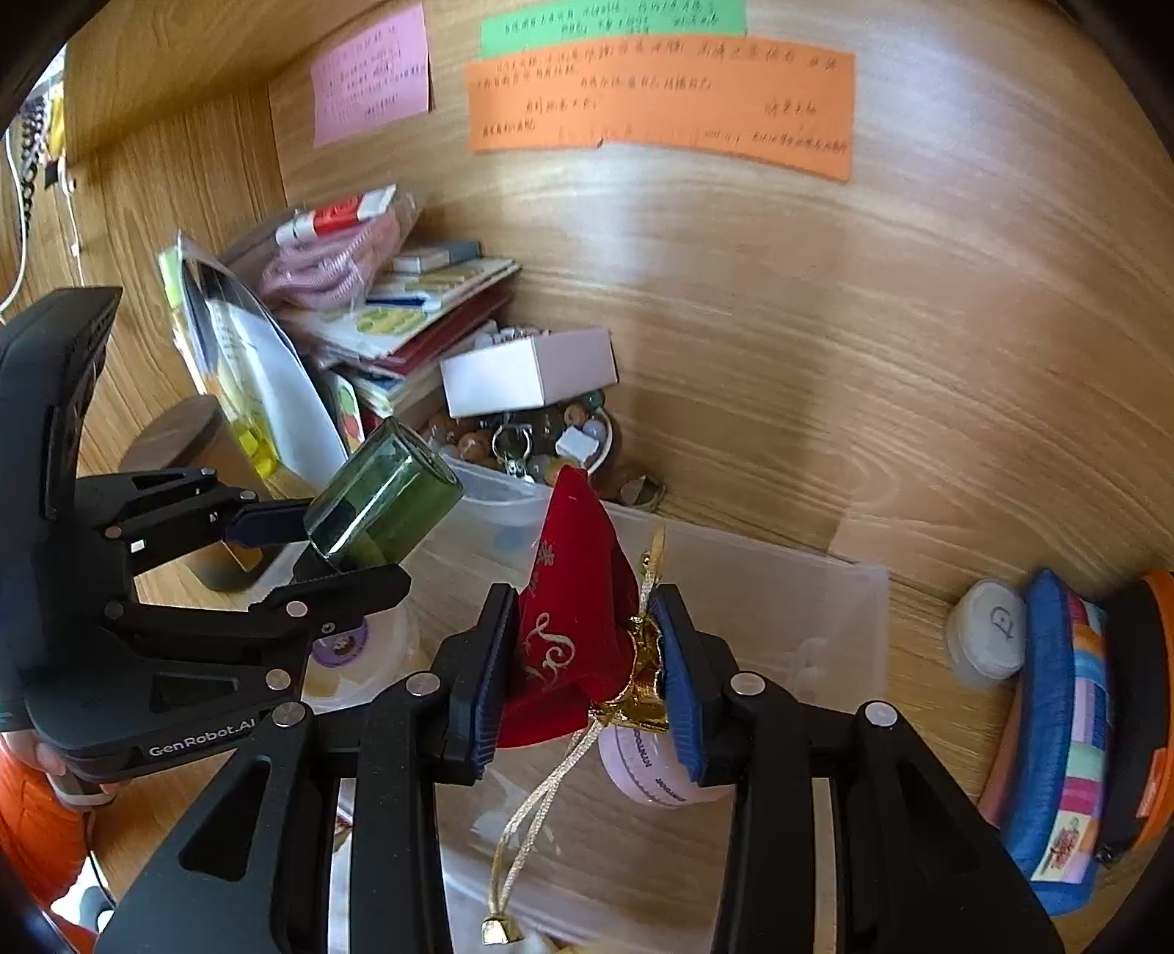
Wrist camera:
The red pouch measures 2.6 cm across.
